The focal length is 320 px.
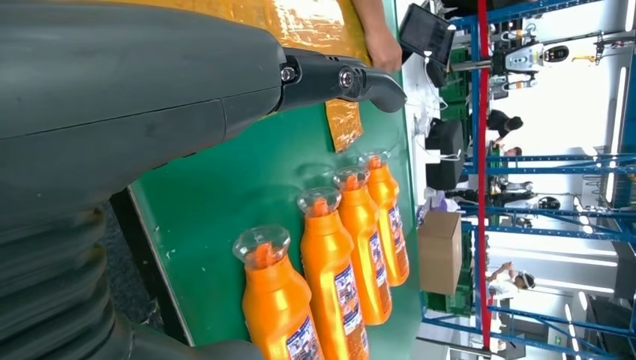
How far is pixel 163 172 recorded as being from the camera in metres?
0.294

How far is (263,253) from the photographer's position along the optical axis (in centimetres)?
35.5
